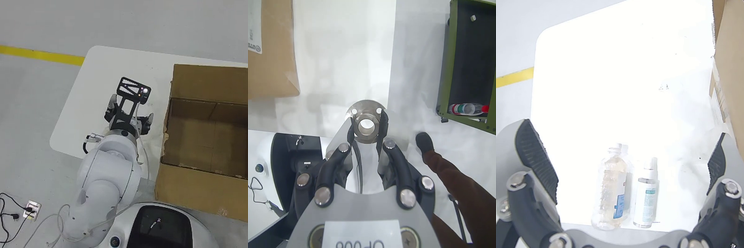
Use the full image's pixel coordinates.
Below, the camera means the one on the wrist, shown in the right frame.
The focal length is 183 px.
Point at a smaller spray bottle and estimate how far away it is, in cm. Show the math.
Position in the image: (648, 198)
Edge pixels: (642, 227), (650, 158)
Size in the image = sqrt((650 - 642)^2 + (227 - 158)^2) = 69 px
True size ≈ 13.9 cm
Depth = focal length * true size / size in the image = 183 * 13.9 / 69 = 36.9 cm
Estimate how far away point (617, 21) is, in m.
0.455
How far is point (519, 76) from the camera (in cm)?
143.8
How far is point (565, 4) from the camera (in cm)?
135.0
